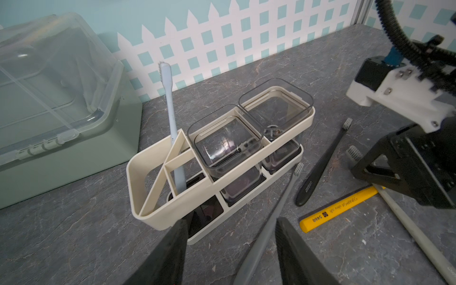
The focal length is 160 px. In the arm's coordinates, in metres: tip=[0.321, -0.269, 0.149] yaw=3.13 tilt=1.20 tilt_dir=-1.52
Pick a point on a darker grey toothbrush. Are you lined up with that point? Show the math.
Darker grey toothbrush: pixel (261, 243)
Spot straight below the gripper: (249, 260)
Gap right in the picture ~ 0.017 m
Gap up in the picture ~ 0.016 m
Picture right, in the arm's axes = (cos(yaw), sin(yaw)) = (cos(3.13), sin(3.13)) = (-1.000, 0.012)
Picture up, in the arm's axes = (-sin(yaw), cos(yaw)) = (-0.012, -1.000)
Move = gap right * picture right + gap up * picture up = 0.017 * (-1.000, 0.012) + 0.016 * (-0.012, -1.000) = (-0.017, -0.016) m
Target = tip + move = (0.321, -0.269) + (-0.017, -0.016) = (0.304, -0.285) m
Length of the move = sqrt((-0.017)**2 + (-0.016)**2) = 0.023 m
Lined up (within 0.02 m)? 0.023 >= 0.02, so no
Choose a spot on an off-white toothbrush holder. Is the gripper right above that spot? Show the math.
Off-white toothbrush holder: pixel (222, 183)
Spot straight below the gripper: (249, 260)
Gap right in the picture ~ -0.017 m
Gap up in the picture ~ 0.052 m
Picture right, in the arm's axes = (cos(yaw), sin(yaw)) = (cos(3.13), sin(3.13)) = (-1.000, 0.012)
Picture up, in the arm's axes = (-sin(yaw), cos(yaw)) = (-0.012, -1.000)
Move = gap right * picture right + gap up * picture up = -0.017 * (-1.000, 0.012) + 0.052 * (-0.012, -1.000) = (0.016, -0.052) m
Target = tip + move = (0.321, -0.269) + (0.016, -0.052) = (0.337, -0.321) m
Length of the move = sqrt(0.016**2 + (-0.052)**2) = 0.054 m
Lined up (within 0.02 m)? 0.054 >= 0.02, so no
